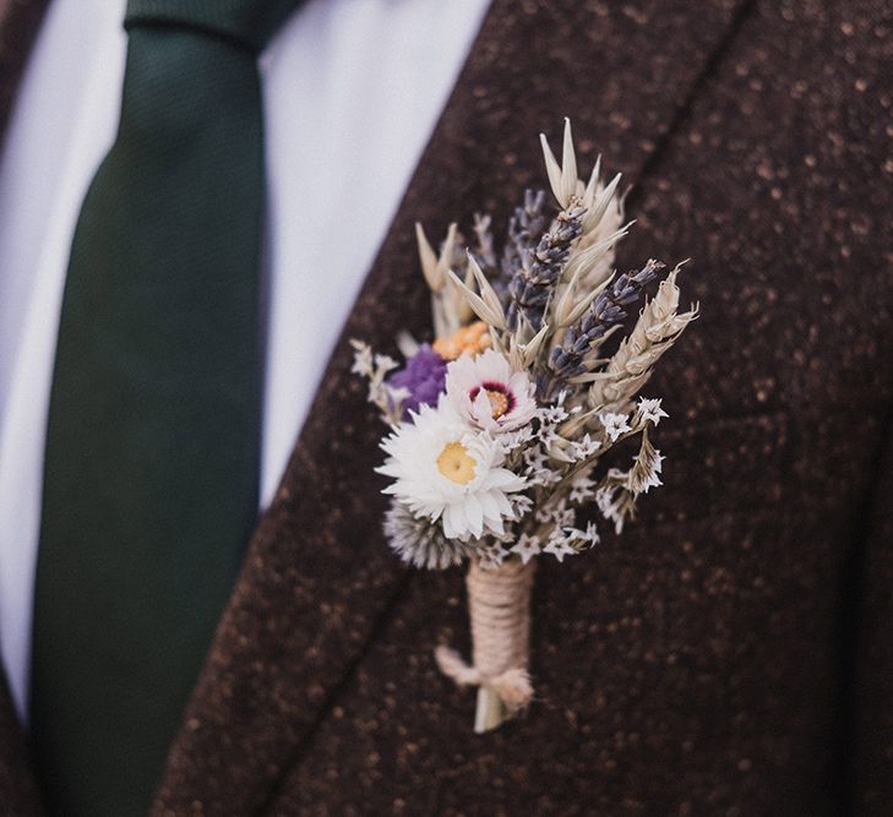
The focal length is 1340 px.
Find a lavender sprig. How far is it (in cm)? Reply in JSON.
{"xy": [543, 270], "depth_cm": 30.4}
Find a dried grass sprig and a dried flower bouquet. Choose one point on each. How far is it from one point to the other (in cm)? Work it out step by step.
Dried grass sprig: at (641, 349), depth ≈ 29.8 cm
Dried flower bouquet: at (519, 409), depth ≈ 30.1 cm
Gap across the image ≈ 3.0 cm
Depth gap = 30.1 - 29.8 = 0.3 cm
Total distance = √(gap across the image² + depth gap²) = √(3.0² + 0.3²) = 3.0 cm
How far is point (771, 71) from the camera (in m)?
0.370
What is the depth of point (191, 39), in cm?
41.2
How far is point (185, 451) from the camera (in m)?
0.420
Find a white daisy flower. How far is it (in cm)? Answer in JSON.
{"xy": [450, 473], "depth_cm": 30.5}
